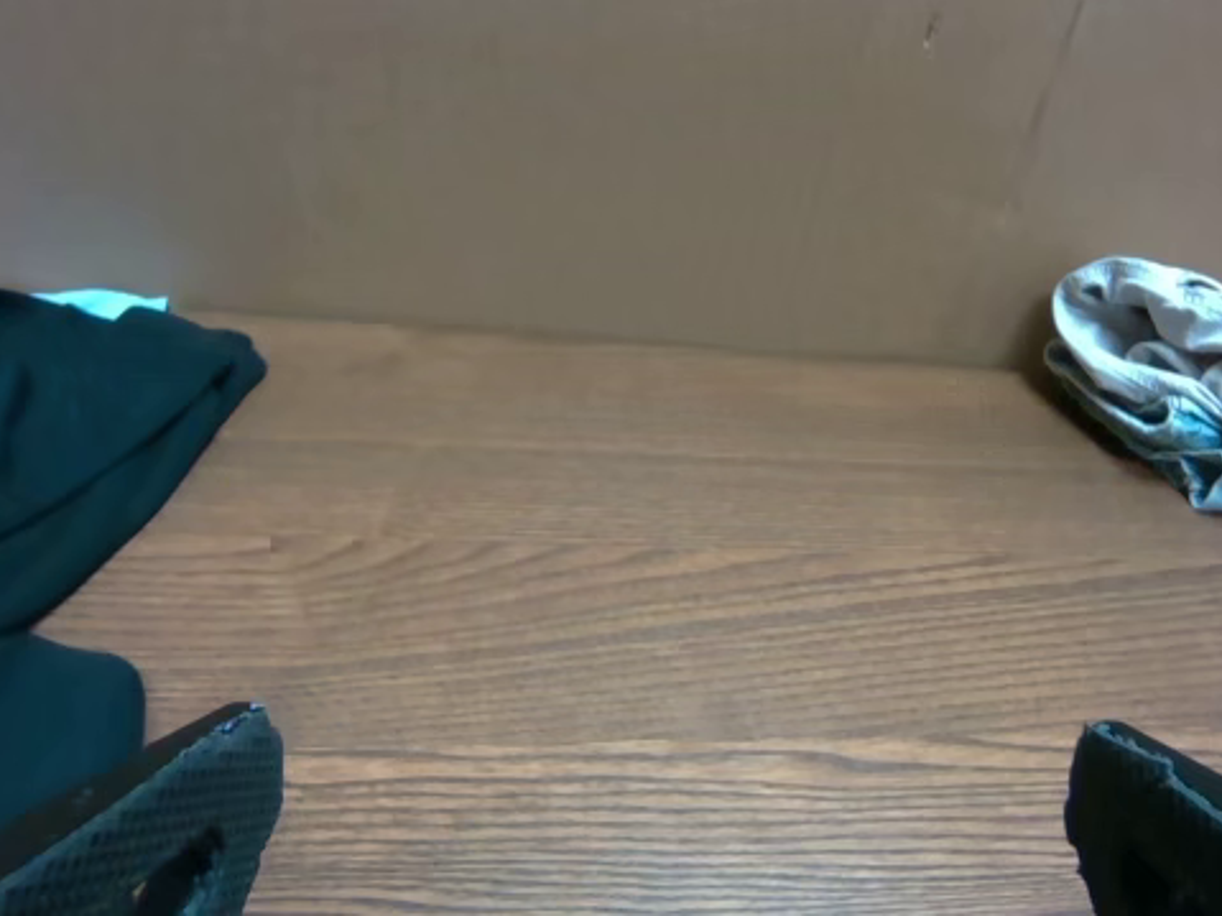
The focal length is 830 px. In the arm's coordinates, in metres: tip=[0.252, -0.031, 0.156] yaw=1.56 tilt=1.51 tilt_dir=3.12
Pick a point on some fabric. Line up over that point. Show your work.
Fabric: at (47, 409)
Where the gripper would land: below the picture
Error right in the picture ≈ -0.286 m
Error up in the picture ≈ 0.288 m
Picture right, in the arm's axes = (cos(yaw), sin(yaw)) = (cos(1.56), sin(1.56)) = (0.011, 1.000)
Picture up, in the arm's axes = (-sin(yaw), cos(yaw)) = (-1.000, 0.011)
Move = error right × picture right + error up × picture up = -0.286 × (0.011, 1.000) + 0.288 × (-1.000, 0.011) = (-0.291, -0.283) m
Target = tip + move = (0.252, -0.031) + (-0.291, -0.283) = (-0.039, -0.314) m
Length of the move = √((-0.291)² + (-0.283)²) = 0.406 m
Already lined up (within 0.02 m)? 0.406 ≥ 0.02, so no
